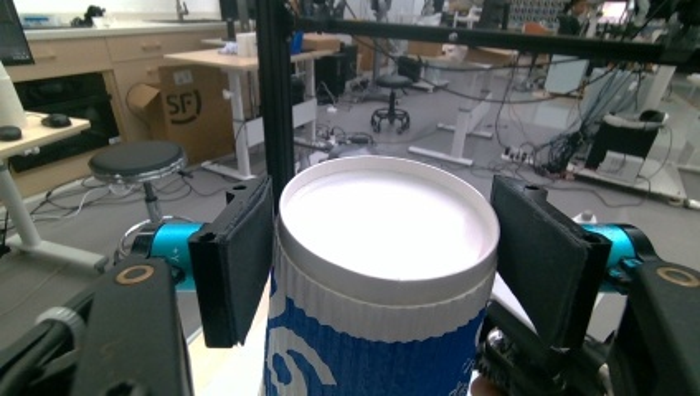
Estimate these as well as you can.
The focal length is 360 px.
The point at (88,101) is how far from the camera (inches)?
Estimated at 83.9 in.

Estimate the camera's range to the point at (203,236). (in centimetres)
It's about 7.1 cm away.

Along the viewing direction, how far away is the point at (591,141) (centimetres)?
Looks like 243.1 cm.

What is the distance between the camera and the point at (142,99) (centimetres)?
213.8 cm or so.

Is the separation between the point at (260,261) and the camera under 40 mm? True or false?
false

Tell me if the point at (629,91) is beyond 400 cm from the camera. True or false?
false

